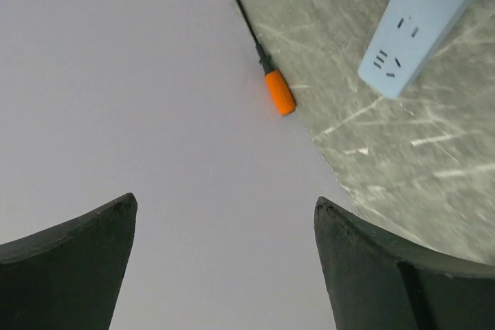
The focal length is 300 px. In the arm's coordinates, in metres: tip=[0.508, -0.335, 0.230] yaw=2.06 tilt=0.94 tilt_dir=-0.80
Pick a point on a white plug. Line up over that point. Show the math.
White plug: pixel (417, 22)
Where the gripper would land: (474, 27)
Gap right in the picture ~ -0.027 m
Gap up in the picture ~ 0.001 m
Picture right, in the arm's axes = (cos(yaw), sin(yaw)) = (cos(2.06), sin(2.06)) = (-0.470, 0.883)
Picture up, in the arm's axes = (-sin(yaw), cos(yaw)) = (-0.883, -0.470)
Move = gap right * picture right + gap up * picture up = -0.027 * (-0.470, 0.883) + 0.001 * (-0.883, -0.470) = (0.012, -0.024) m
New position = tip + move = (0.508, -0.335) + (0.012, -0.024) = (0.520, -0.359) m
Length of the move = sqrt(0.012**2 + (-0.024)**2) = 0.027 m
Lined up before the move (within 0.02 m)? 0.027 >= 0.02, so no
